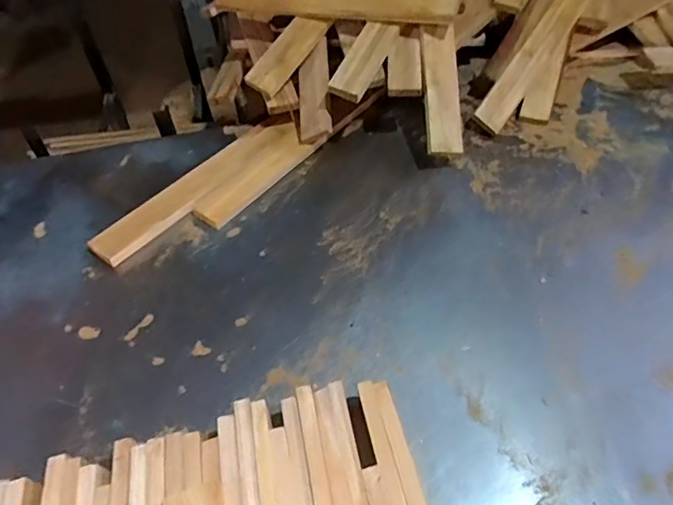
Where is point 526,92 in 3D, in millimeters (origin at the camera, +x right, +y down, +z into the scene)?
(407, -341, 1084)

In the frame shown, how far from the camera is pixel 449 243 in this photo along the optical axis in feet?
2.820

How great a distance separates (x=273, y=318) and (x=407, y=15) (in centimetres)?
62.3

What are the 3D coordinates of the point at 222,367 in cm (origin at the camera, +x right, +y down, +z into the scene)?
(-16.1, 16.2, 71.6)

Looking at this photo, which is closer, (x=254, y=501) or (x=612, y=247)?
(x=254, y=501)

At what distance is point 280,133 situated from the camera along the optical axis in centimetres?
102.2

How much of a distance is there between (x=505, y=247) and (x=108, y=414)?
65.8cm

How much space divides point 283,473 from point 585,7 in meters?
1.145

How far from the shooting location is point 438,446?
2.068 ft

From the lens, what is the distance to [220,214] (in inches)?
35.04

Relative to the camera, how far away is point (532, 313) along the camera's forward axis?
767 mm

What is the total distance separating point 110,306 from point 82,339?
64 millimetres

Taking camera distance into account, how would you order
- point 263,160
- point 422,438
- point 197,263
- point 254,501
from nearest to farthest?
1. point 254,501
2. point 422,438
3. point 197,263
4. point 263,160

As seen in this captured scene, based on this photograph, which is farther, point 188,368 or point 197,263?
point 197,263

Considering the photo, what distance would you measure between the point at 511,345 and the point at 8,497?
652 mm

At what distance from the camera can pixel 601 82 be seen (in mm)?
1186

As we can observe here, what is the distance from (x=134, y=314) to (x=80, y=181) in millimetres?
354

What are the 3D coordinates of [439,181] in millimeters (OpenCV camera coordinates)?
(197, -135, 962)

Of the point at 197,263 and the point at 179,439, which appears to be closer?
the point at 179,439

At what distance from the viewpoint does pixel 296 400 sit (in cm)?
61.6

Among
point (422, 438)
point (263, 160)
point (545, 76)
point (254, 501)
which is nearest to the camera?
point (254, 501)

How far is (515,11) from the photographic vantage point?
1127 millimetres

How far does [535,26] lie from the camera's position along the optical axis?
1082 millimetres
